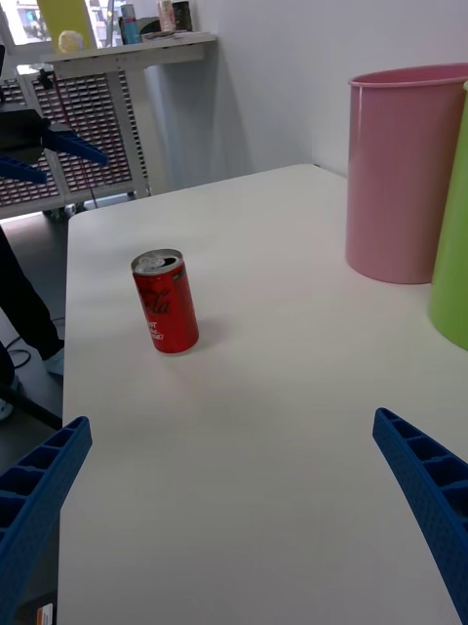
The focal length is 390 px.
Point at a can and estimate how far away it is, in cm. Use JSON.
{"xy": [164, 301], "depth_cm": 37.1}
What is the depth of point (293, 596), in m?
0.223
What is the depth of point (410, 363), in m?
0.366
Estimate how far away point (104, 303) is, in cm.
52.2
